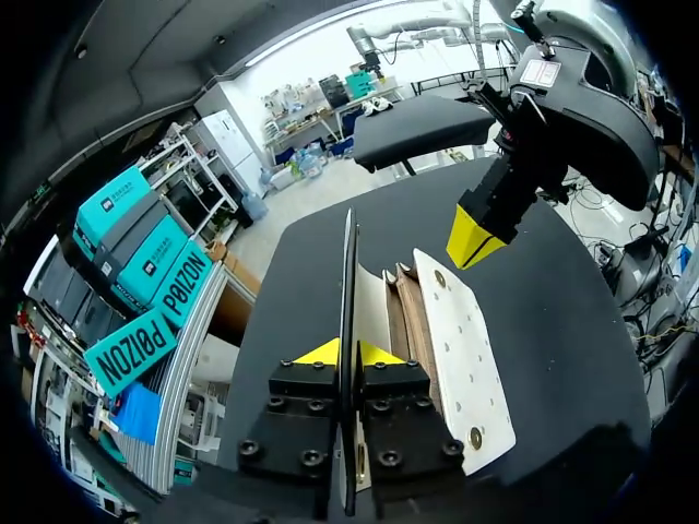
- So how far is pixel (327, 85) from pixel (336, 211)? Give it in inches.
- 165.0 in
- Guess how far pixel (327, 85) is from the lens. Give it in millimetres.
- 3424 mm
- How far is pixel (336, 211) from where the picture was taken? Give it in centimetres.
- 65.8 cm
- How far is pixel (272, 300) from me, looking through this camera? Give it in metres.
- 0.503 m
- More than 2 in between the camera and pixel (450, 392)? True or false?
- true
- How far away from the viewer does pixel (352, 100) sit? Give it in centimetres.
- 358.9 cm
